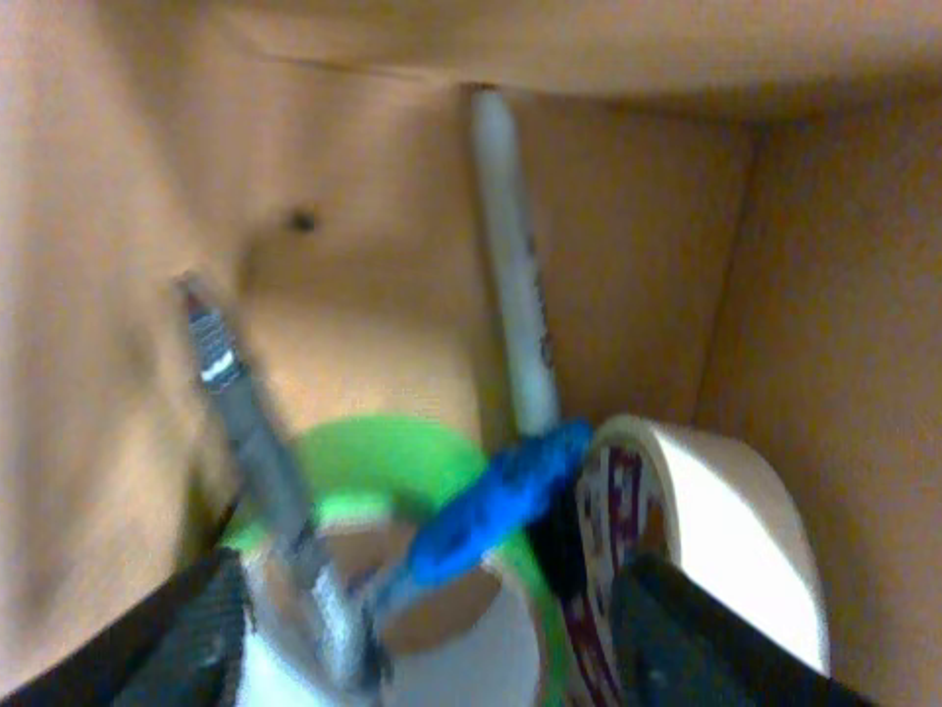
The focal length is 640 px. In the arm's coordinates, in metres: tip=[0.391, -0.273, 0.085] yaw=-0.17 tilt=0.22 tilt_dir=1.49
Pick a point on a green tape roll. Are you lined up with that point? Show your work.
Green tape roll: pixel (389, 464)
Where the gripper would land: (444, 403)
Error right in the image ≈ -0.012 m
Error up in the image ≈ -0.005 m
Image right, in the arm's axes = (cos(yaw), sin(yaw)) = (cos(-0.17), sin(-0.17)) = (0.986, -0.169)
Image up, in the arm's axes = (-sin(yaw), cos(yaw)) = (0.169, 0.986)
Move = error right · image right + error up · image up = -0.012 · (0.986, -0.169) + (-0.005) · (0.169, 0.986) = (-0.013, -0.003) m
Goal = tip + move = (0.391, -0.273) + (-0.013, -0.003) = (0.378, -0.276) m
Distance to move = √((-0.013)² + (-0.003)²) = 0.013 m
Lined up (within 0.02 m)? 0.013 < 0.02, so yes
